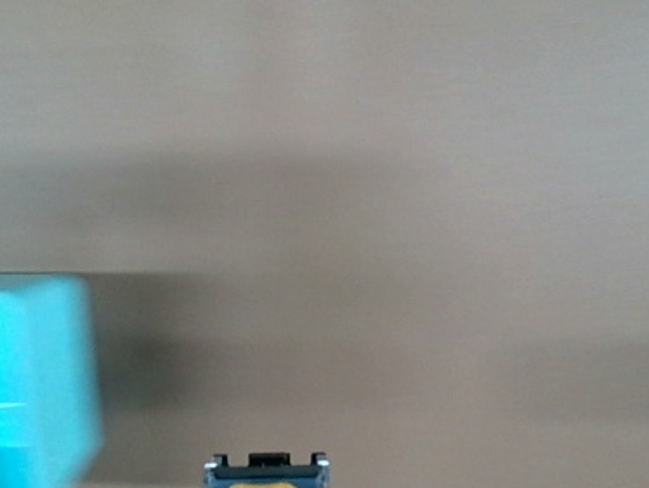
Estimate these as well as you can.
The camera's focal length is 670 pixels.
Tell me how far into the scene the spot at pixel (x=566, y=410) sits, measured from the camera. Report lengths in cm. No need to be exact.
I'd say 32 centimetres.
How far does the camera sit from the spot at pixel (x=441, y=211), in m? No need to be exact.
It's 0.31 metres away.
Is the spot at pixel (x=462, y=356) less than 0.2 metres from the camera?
No.
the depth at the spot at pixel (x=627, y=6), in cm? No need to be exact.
The camera is 29 centimetres from the spot at pixel (x=627, y=6).
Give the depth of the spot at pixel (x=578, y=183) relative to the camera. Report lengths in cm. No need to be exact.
30 centimetres from the camera.
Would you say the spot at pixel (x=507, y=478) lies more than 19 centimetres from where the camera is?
Yes.
